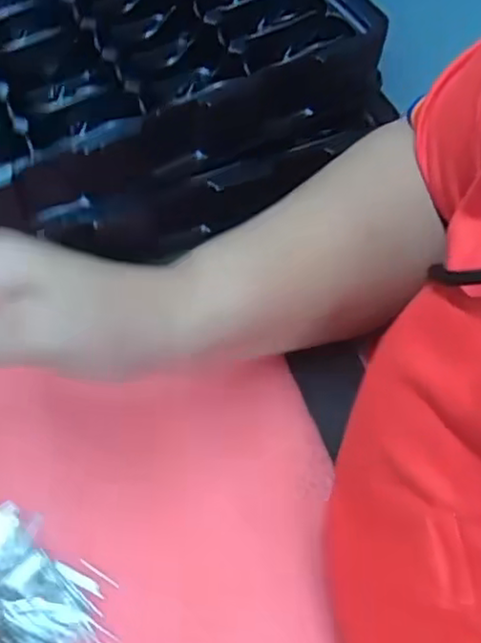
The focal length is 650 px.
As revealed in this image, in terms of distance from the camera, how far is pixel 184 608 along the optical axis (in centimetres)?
30.2

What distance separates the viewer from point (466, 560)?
223 millimetres

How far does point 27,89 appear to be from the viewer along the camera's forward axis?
0.406 meters

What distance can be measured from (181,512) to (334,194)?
179 millimetres

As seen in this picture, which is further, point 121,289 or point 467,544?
point 121,289

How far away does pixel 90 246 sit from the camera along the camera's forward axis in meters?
0.385

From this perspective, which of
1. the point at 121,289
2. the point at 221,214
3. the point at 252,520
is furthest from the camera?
the point at 221,214

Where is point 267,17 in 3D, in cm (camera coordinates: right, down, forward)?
(1.4, -20.0, 44.7)

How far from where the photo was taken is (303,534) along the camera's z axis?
12.93 inches

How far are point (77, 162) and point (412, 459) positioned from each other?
233 mm

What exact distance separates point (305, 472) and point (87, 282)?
0.158 meters

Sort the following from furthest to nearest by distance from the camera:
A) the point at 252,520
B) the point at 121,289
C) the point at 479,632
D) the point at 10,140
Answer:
the point at 10,140 → the point at 252,520 → the point at 121,289 → the point at 479,632

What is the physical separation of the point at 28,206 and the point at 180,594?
220 mm

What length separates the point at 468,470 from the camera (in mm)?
229

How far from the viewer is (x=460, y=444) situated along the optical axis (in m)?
0.232

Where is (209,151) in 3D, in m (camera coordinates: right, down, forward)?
(-0.022, -0.102, 0.400)

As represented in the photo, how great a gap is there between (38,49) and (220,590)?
0.337 m

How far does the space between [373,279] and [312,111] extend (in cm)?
12.9

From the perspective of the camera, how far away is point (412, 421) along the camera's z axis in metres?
0.249

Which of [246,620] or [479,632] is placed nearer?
[479,632]

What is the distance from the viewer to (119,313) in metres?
0.259

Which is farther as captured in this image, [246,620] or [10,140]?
[10,140]

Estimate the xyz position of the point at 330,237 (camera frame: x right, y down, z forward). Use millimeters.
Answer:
(42, -42, 344)
